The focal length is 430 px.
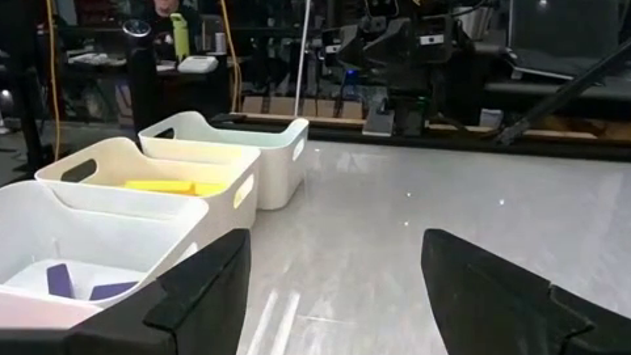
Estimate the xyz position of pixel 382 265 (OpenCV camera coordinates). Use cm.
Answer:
(6.0, 8.0, 39.3)

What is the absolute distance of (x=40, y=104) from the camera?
243.9 cm

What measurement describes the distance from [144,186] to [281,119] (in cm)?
37.3

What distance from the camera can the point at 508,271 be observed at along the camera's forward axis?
0.081 meters

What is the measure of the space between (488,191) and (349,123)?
0.290m

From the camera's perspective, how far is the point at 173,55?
221.7 cm

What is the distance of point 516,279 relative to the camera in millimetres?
78

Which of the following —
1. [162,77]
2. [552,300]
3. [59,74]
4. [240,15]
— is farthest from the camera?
[240,15]

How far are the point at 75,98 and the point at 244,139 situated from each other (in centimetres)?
262.8

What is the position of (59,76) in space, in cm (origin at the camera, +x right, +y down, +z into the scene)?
(-154.7, -61.1, 244.9)

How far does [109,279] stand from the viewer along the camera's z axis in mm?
364

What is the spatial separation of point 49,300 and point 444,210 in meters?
0.399

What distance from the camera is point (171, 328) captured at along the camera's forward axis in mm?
59

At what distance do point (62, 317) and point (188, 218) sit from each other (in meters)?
0.137

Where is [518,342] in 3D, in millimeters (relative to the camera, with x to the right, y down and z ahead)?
(32, 26, 69)

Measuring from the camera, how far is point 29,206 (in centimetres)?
37.1

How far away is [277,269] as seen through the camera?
1.259 feet

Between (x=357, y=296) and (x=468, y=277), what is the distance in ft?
0.913

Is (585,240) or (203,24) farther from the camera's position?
(203,24)

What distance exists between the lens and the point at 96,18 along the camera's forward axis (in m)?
2.567

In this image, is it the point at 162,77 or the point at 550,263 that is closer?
the point at 550,263

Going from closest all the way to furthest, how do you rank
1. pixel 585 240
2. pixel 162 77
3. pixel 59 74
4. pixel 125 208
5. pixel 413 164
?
pixel 125 208 < pixel 585 240 < pixel 413 164 < pixel 162 77 < pixel 59 74

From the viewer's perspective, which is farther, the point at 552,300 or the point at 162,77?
the point at 162,77
